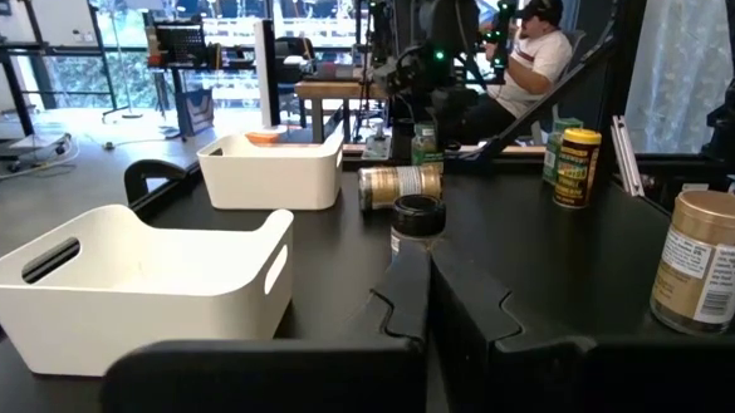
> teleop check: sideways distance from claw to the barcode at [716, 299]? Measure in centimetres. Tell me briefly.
Around 25.7cm to the right.
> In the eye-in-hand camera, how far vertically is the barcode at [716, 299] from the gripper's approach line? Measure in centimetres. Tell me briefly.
Around 13.9cm down, I think.
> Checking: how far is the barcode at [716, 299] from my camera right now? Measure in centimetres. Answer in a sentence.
The depth is 32.7cm.
